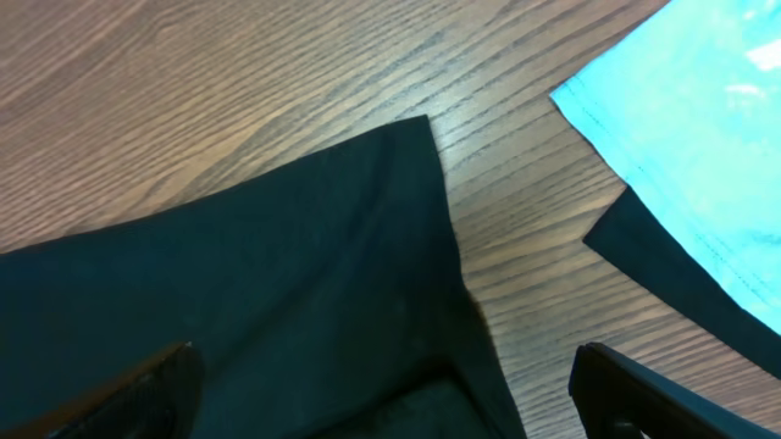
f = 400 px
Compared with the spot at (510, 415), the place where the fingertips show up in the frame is higher.
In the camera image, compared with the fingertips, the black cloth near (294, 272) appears higher.
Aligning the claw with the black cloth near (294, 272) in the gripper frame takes 5.7 cm left and 5.9 cm down.
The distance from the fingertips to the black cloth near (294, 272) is 15.7 cm.
